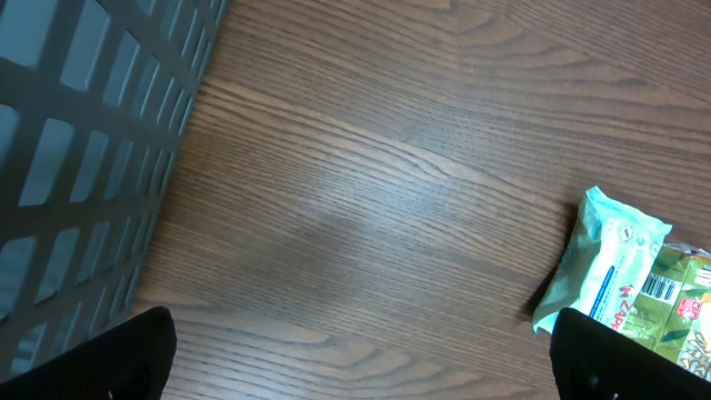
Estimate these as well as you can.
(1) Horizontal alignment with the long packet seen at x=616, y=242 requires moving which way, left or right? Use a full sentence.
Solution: Horizontally, the long packet seen at x=616, y=242 is offset from the gripper to the right.
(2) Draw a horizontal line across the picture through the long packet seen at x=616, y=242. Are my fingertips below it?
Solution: Yes.
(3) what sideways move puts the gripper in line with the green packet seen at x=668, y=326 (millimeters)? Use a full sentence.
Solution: To line the gripper up with the green packet seen at x=668, y=326, it needs to move 253 mm to the right.
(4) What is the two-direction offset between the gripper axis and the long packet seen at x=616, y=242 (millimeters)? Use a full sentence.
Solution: To center the long packet seen at x=616, y=242 on the tool axis, the gripper moves 198 mm to the right and 77 mm down.
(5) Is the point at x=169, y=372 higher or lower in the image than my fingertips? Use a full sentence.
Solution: In the image, the point at x=169, y=372 appears lower than the fingertips.
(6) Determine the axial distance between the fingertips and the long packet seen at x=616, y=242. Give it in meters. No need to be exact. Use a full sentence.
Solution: The gripper's remaining advance to be level with the long packet seen at x=616, y=242 is 0.16 m.
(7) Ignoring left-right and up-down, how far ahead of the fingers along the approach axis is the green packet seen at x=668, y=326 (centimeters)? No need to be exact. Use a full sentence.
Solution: The approach depth from the fingertips to the green packet seen at x=668, y=326 is about 15 cm.
